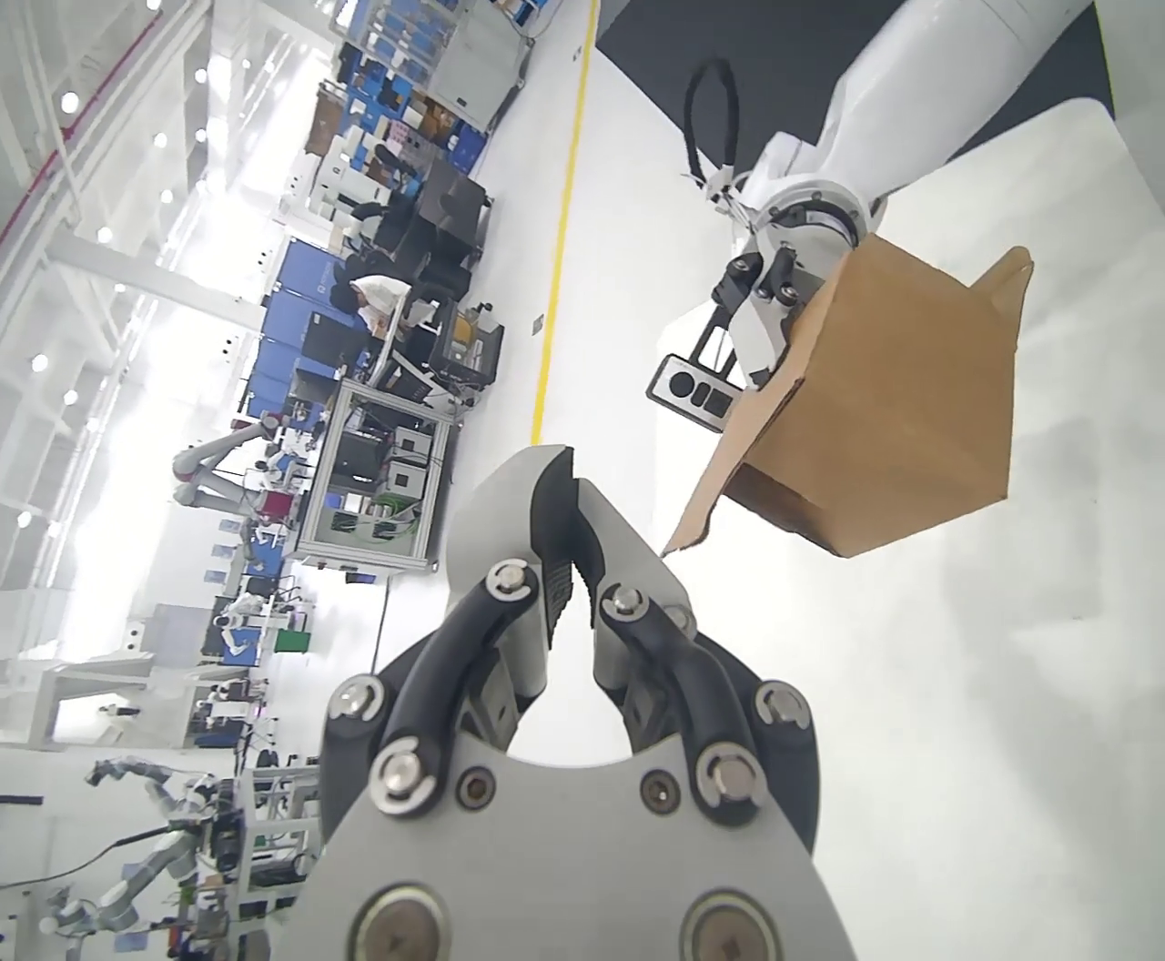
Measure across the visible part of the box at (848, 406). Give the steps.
Real span ≈ 13.8 cm
Endpoints: (836, 554), (862, 243)
Apparent span = √((862 - 836)² + (554 - 243)²) = 312 px
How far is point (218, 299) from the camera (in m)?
6.256
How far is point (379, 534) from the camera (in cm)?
295.9
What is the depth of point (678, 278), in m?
1.816
